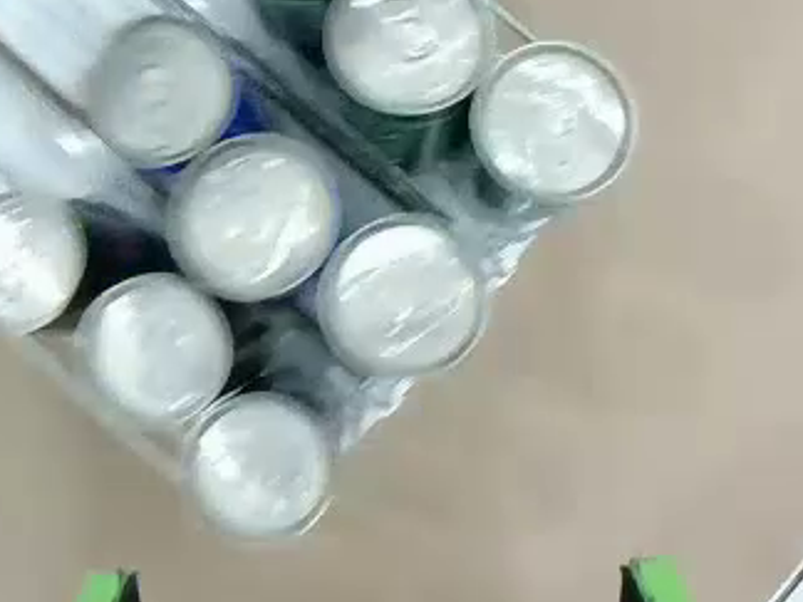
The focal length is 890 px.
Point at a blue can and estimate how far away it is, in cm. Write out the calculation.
Pixel: (167, 97)
Edges: (118, 153), (224, 48)
Size in the image = √((224 - 118)² + (153 - 48)²) = 149 px
Physical size ≈ 4.8 cm
Distance = focal length × physical size / size in the image = 890 × 4.8 / 149 = 28.7 cm
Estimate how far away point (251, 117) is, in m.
0.307
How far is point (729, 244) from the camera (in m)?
0.411
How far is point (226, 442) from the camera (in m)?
0.295
